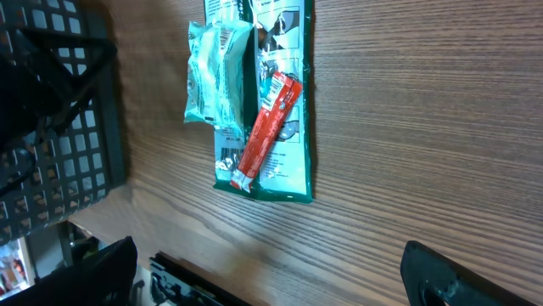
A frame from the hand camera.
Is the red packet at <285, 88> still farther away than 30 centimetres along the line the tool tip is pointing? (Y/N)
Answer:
N
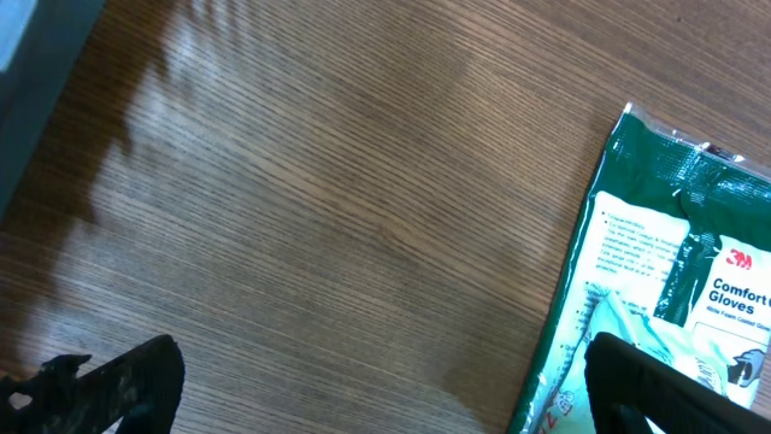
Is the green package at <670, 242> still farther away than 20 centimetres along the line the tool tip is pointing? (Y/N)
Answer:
N
